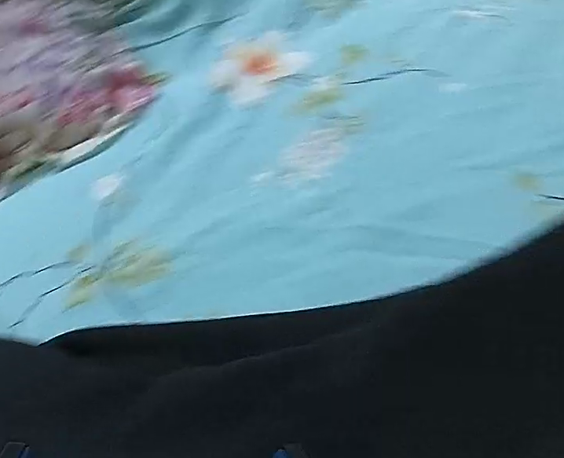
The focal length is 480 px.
| depth reading for the surface at (25,356) | 244 mm |
| depth reading for the surface at (126,372) | 222 mm |
| depth reading for the surface at (156,113) | 445 mm |
| depth reading for the surface at (9,294) | 342 mm |
| depth reading for the surface at (177,269) | 292 mm |
| depth reading for the surface at (353,195) | 284 mm |
| sensor-to-surface at (317,74) distance | 398 mm |
